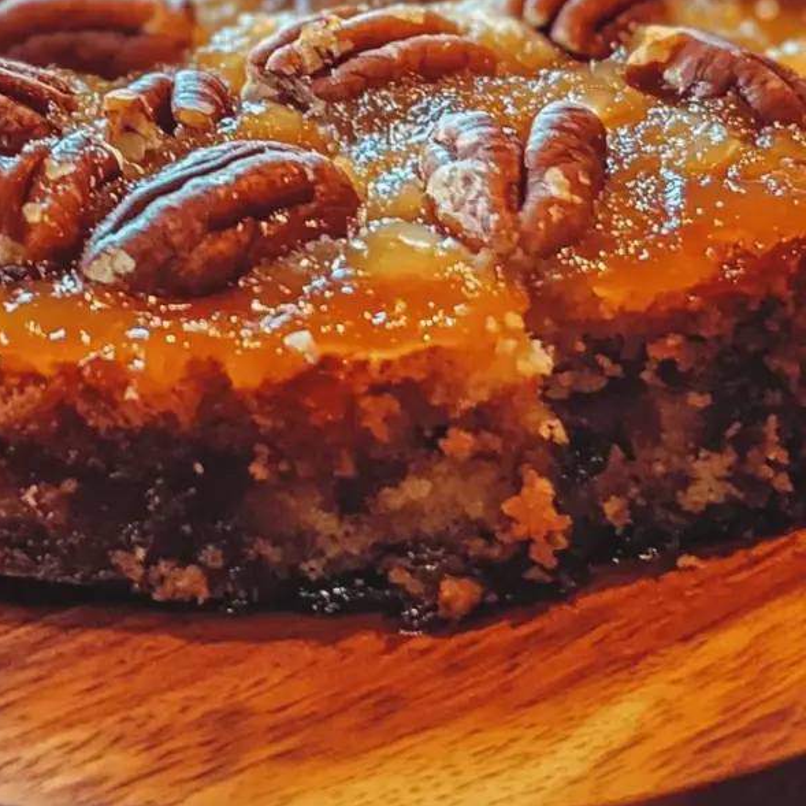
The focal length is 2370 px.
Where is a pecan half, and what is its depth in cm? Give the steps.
Position in the image: (221, 219)
Endpoints: (81, 264), (345, 177)
Size in the image = sqrt((345 - 81)^2 + (264 - 177)^2) = 278 px
Physical size: about 3.1 cm
Distance = focal length * physical size / size in the image = 2370 * 3.1 / 278 = 26.4 cm
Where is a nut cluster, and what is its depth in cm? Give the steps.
Position in the image: (517, 178)
Endpoints: (427, 188), (604, 171)
Size in the image = sqrt((604 - 427)^2 + (188 - 171)^2) = 178 px
Physical size: about 2.0 cm
Distance = focal length * physical size / size in the image = 2370 * 2.0 / 178 = 26.6 cm
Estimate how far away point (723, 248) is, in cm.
26.9
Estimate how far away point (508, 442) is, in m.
0.264
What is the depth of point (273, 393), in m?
0.256
